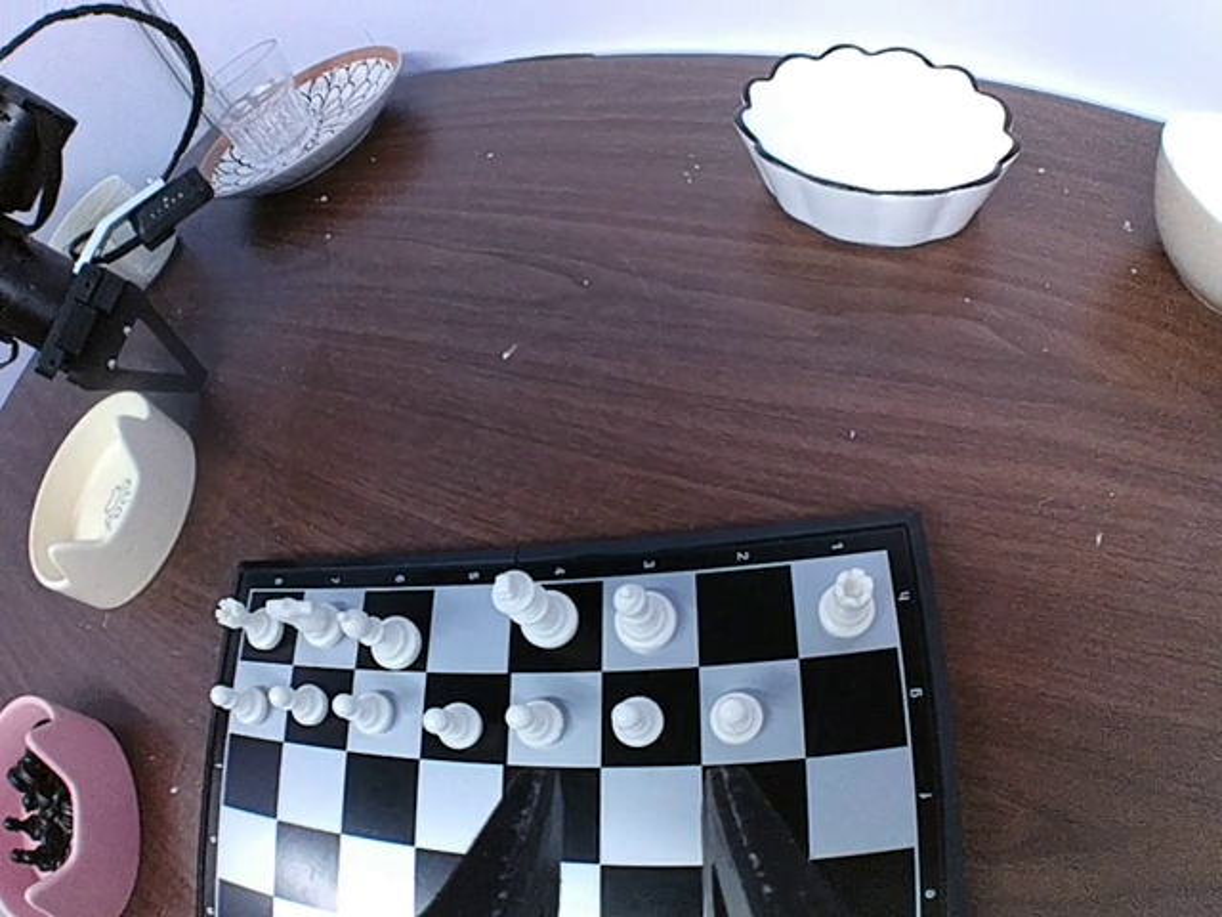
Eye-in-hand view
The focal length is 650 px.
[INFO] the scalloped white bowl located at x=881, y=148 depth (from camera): 30 centimeters
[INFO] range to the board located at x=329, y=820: 19 centimeters
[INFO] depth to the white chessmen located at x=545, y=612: 20 centimeters
